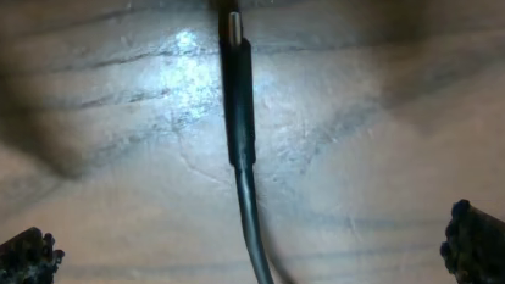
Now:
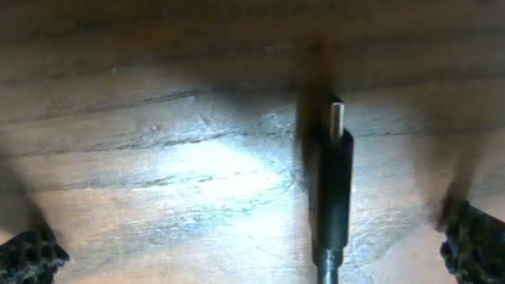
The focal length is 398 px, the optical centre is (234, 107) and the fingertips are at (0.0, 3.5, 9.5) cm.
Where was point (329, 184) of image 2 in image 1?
[237, 90]
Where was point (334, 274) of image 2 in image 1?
[248, 174]
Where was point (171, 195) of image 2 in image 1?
[106, 116]
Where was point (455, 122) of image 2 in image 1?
[346, 37]
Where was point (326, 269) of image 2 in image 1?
[240, 169]
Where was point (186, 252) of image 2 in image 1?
[127, 175]
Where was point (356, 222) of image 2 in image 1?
[277, 138]
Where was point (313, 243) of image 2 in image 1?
[229, 149]
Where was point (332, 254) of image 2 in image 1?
[243, 152]
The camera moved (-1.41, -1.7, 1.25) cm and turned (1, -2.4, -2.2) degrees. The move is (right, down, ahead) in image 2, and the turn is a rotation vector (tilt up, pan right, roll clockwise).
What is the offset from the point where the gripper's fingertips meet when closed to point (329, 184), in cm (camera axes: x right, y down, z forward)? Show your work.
In image 1: (237, 90)
Lens distortion: small
With the camera's turn undone = (237, 90) rotated by (-1, 2.4, 2.2) degrees = (254, 97)
Disparity in y = 97 − 184 = -87 px
Pixels from centre = 97 − 107 = -10 px
Depth = (focal length × move down − pixels from centre × move ahead) / disparity = (398 × (-1.7) − (-10) × 1.25) / (-87) = (-676.6 − (-12.5)) / (-87) = -664.1 / (-87) = 7.6 cm
Right of the camera = (x − centre x) × depth / focal length = (329 − 234) × 7.6 / 398 = 1.8 cm
Down from the camera = (y − centre y) × depth / focal length = (184 − 107) × 7.6 / 398 = 1.5 cm
From the fingertips = (right, down, depth) − fingertips = (1.8, 1.5, 7.6) − (0.0, 3.5, 9.5) = (1.8, -2.0, -1.9) cm
Between the fingers? no
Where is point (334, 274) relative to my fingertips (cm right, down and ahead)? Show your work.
In image 1: (248, 174)
Lens distortion: small
With the camera's turn undone = (248, 174) rotated by (-1, 2.4, 2.2) degrees = (262, 182)
Disparity in y = 182 − 274 = -92 px
Pixels from centre = 182 − 107 = 75 px
Depth = (focal length × move down − pixels from centre × move ahead) / disparity = (398 × (-1.7) − 75 × 1.25) / (-92) = (-676.6 − 93.75) / (-92) = -770.35 / (-92) = 8.4 cm
Right of the camera = (x − centre x) × depth / focal length = (334 − 234) × 8.4 / 398 = 2.1 cm
Down from the camera = (y − centre y) × depth / focal length = (274 − 107) × 8.4 / 398 = 3.5 cm
From the fingertips = (right, down, depth) − fingertips = (2.1, 3.5, 8.4) − (0.0, 3.5, 9.5) = (2.1, 0.0, -1.1) cm
Between the fingers? maybe
